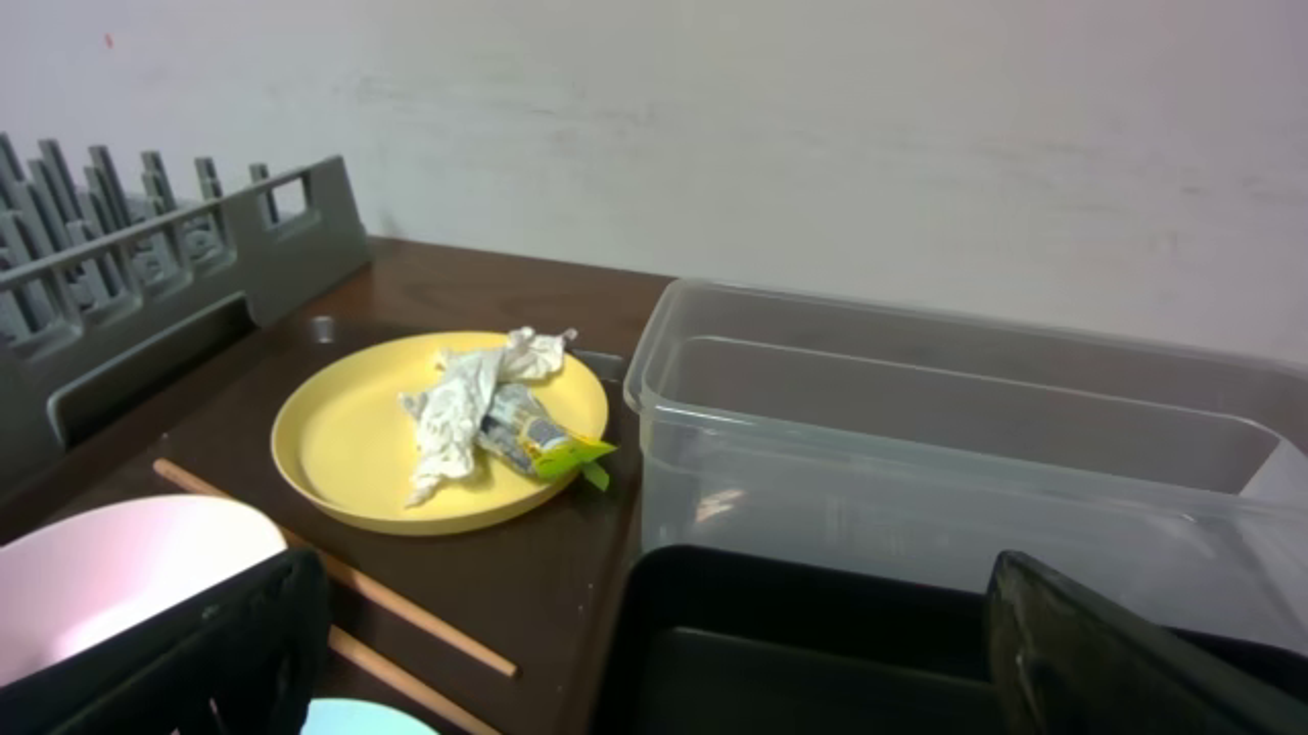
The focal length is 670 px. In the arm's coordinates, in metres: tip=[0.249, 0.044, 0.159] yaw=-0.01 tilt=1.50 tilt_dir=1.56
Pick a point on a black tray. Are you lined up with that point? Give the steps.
Black tray: at (820, 644)
Spot straight below the gripper: below the picture
Offset right in the picture ~ 0.075 m
Offset up in the picture ~ 0.123 m
Picture right, in the arm's axes = (cos(yaw), sin(yaw)) = (cos(-0.01), sin(-0.01)) = (1.000, -0.010)
Picture up, in the arm's axes = (-sin(yaw), cos(yaw)) = (0.010, 1.000)
Move = offset right * picture right + offset up * picture up = 0.075 * (1.000, -0.010) + 0.123 * (0.010, 1.000) = (0.076, 0.122) m
New position = tip + move = (0.249, 0.044) + (0.076, 0.122) = (0.325, 0.166) m
Length of the move = sqrt(0.076**2 + 0.122**2) = 0.144 m
Lined up (within 0.02 m)? 0.144 >= 0.02, so no
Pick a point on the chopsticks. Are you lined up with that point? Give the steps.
Chopsticks: at (377, 593)
Spot straight below the gripper: below the picture
Offset right in the picture ~ -0.119 m
Offset up in the picture ~ 0.141 m
Picture right, in the arm's axes = (cos(yaw), sin(yaw)) = (cos(-0.01), sin(-0.01)) = (1.000, -0.010)
Picture up, in the arm's axes = (-sin(yaw), cos(yaw)) = (0.010, 1.000)
Move = offset right * picture right + offset up * picture up = -0.119 * (1.000, -0.010) + 0.141 * (0.010, 1.000) = (-0.118, 0.142) m
New position = tip + move = (0.249, 0.044) + (-0.118, 0.142) = (0.131, 0.186) m
Length of the move = sqrt((-0.118)**2 + 0.142**2) = 0.185 m
Lined up (within 0.02 m)? 0.185 >= 0.02, so no
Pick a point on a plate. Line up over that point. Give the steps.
Plate: at (350, 460)
Spot straight below the gripper: below the picture
Offset right in the picture ~ -0.165 m
Offset up in the picture ~ 0.228 m
Picture right, in the arm's axes = (cos(yaw), sin(yaw)) = (cos(-0.01), sin(-0.01)) = (1.000, -0.010)
Picture up, in the arm's axes = (-sin(yaw), cos(yaw)) = (0.010, 1.000)
Move = offset right * picture right + offset up * picture up = -0.165 * (1.000, -0.010) + 0.228 * (0.010, 1.000) = (-0.163, 0.230) m
New position = tip + move = (0.249, 0.044) + (-0.163, 0.230) = (0.086, 0.274) m
Length of the move = sqrt((-0.163)**2 + 0.230**2) = 0.282 m
Lined up before moving (within 0.02 m)? 0.282 >= 0.02, so no
